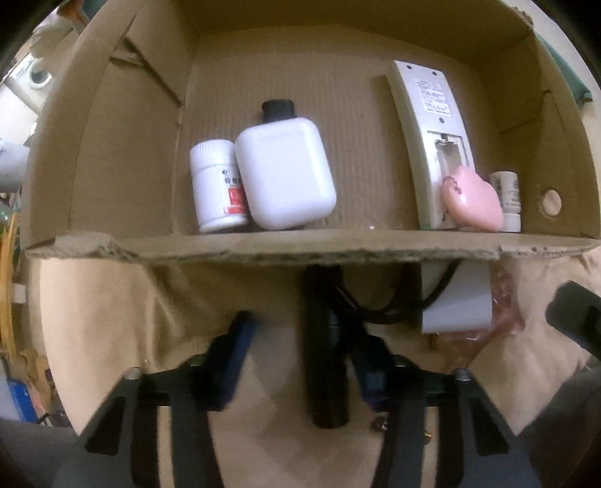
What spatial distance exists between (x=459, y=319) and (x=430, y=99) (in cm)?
13.7

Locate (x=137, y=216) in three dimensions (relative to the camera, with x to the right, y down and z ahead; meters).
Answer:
(-0.077, -0.018, 0.091)

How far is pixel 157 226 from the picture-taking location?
0.358 ft

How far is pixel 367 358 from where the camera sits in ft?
0.264

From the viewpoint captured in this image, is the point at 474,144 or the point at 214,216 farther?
the point at 474,144

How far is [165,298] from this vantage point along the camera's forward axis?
11.4cm

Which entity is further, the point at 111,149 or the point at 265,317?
the point at 265,317

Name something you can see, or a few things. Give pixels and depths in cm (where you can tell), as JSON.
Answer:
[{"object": "black cylinder", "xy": [325, 360], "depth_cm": 10.5}, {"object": "cardboard box", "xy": [263, 246]}]

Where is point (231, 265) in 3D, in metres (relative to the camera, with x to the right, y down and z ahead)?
(-0.035, 0.006, 0.119)

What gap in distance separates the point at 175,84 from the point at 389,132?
0.479ft

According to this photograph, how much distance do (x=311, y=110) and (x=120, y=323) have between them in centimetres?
18.2

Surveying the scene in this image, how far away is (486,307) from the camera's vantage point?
3.51 inches

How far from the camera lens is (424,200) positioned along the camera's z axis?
0.400 ft

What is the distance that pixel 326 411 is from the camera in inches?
3.84

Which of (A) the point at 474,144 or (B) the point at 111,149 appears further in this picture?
(A) the point at 474,144

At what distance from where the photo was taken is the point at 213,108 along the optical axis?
0.124 meters

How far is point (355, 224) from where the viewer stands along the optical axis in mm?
129

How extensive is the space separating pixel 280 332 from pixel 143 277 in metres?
0.087
